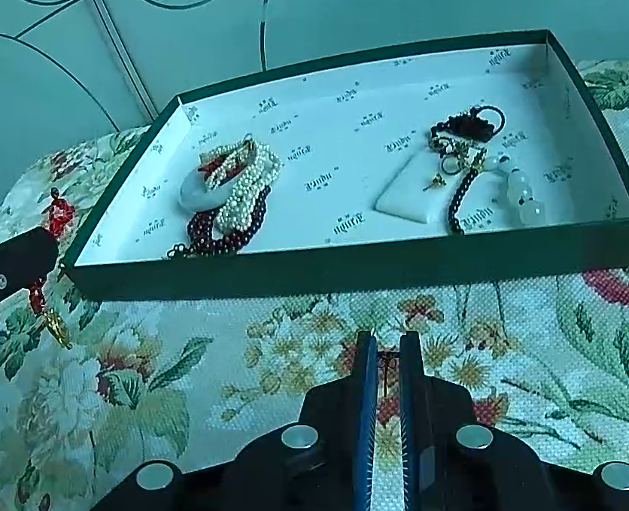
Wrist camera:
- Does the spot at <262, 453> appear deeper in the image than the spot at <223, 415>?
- no
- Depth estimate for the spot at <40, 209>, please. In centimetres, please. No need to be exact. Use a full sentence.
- Relative to the camera, the spot at <40, 209> sits at a depth of 43 cm.
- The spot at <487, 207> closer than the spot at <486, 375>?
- no
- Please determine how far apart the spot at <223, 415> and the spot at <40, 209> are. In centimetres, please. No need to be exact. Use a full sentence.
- The actual distance between the spot at <223, 415> and the spot at <40, 209> is close to 36 cm.
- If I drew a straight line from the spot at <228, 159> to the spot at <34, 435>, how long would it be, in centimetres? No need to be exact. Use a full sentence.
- The Euclidean distance from the spot at <228, 159> to the spot at <34, 435> measures 22 cm.
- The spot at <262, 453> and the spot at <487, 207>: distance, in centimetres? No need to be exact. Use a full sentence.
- The vector from the spot at <262, 453> to the spot at <487, 207> has a length of 20 cm.
